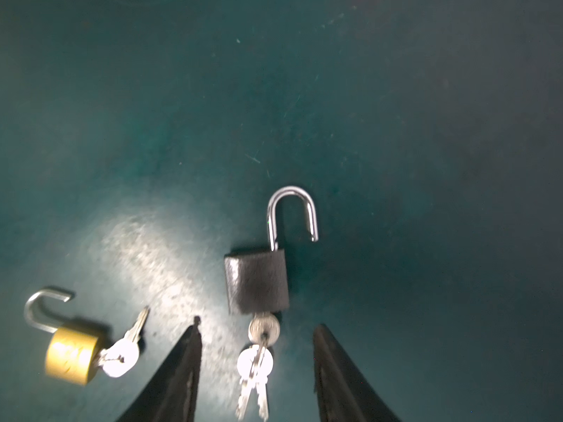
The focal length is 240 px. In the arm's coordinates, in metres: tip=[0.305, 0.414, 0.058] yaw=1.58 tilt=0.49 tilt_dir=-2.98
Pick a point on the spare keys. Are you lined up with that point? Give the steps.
Spare keys: pixel (254, 368)
Where the gripper would land: (258, 310)
Offset right in the picture ≈ -0.002 m
Offset up in the picture ≈ -0.035 m
Picture right, in the arm's axes = (cos(yaw), sin(yaw)) = (cos(1.58), sin(1.58)) = (-0.009, 1.000)
Picture up, in the arm's axes = (-sin(yaw), cos(yaw)) = (-1.000, -0.009)
Move = offset right × picture right + offset up × picture up = -0.002 × (-0.009, 1.000) + (-0.035) × (-1.000, -0.009) = (0.035, -0.002) m
Goal = tip + move = (0.305, 0.414) + (0.035, -0.002) = (0.340, 0.412) m
Distance to move = √(0.035² + (-0.002)²) = 0.035 m
Lined up (within 0.02 m)? 0.035 ≥ 0.02, so no
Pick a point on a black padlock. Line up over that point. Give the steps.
Black padlock: pixel (256, 285)
Where the gripper would land: (258, 310)
Offset right in the picture ≈ -0.001 m
Offset up in the picture ≈ 0.011 m
Picture right, in the arm's axes = (cos(yaw), sin(yaw)) = (cos(1.58), sin(1.58)) = (-0.009, 1.000)
Picture up, in the arm's axes = (-sin(yaw), cos(yaw)) = (-1.000, -0.009)
Move = offset right × picture right + offset up × picture up = -0.001 × (-0.009, 1.000) + 0.011 × (-1.000, -0.009) = (-0.011, -0.001) m
Goal = tip + move = (0.305, 0.414) + (-0.011, -0.001) = (0.294, 0.413) m
Distance to move = √((-0.011)² + (-0.001)²) = 0.011 m
Lined up to begin with (within 0.02 m)? 0.011 < 0.02, so yes
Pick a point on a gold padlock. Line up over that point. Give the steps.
Gold padlock: pixel (71, 354)
Where the gripper would land: (258, 310)
Offset right in the picture ≈ -0.101 m
Offset up in the picture ≈ -0.026 m
Picture right, in the arm's axes = (cos(yaw), sin(yaw)) = (cos(1.58), sin(1.58)) = (-0.009, 1.000)
Picture up, in the arm's axes = (-sin(yaw), cos(yaw)) = (-1.000, -0.009)
Move = offset right × picture right + offset up × picture up = -0.101 × (-0.009, 1.000) + (-0.026) × (-1.000, -0.009) = (0.027, -0.101) m
Goal = tip + move = (0.305, 0.414) + (0.027, -0.101) = (0.332, 0.313) m
Distance to move = √(0.027² + (-0.101)²) = 0.105 m
Lined up to begin with (within 0.02 m)? 0.105 ≥ 0.02, so no
